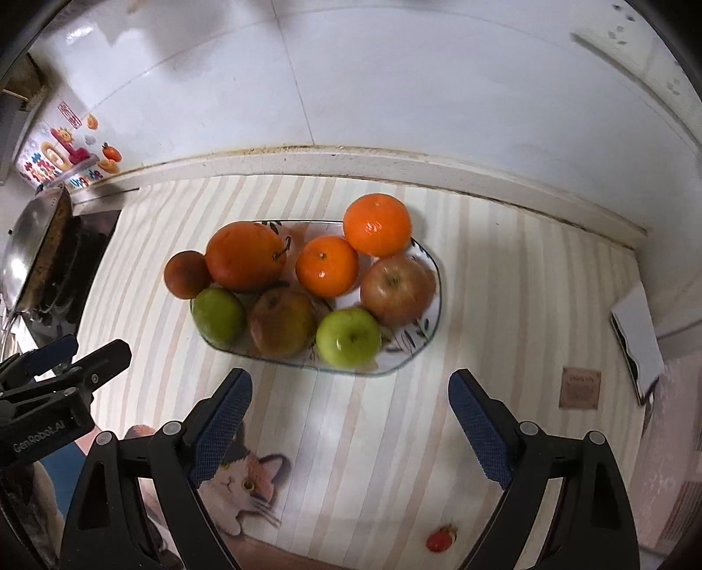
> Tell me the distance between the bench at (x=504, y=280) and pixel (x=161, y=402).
About 444 millimeters.
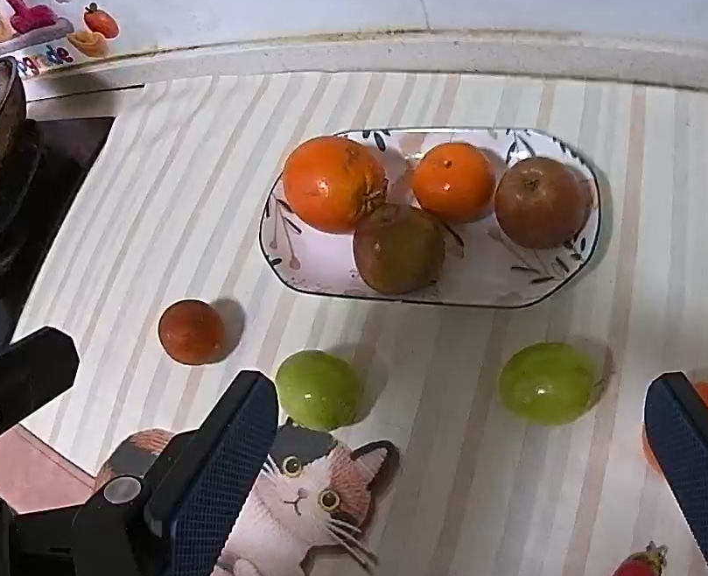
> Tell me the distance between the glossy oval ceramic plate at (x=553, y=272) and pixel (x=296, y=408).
About 201 millimeters.
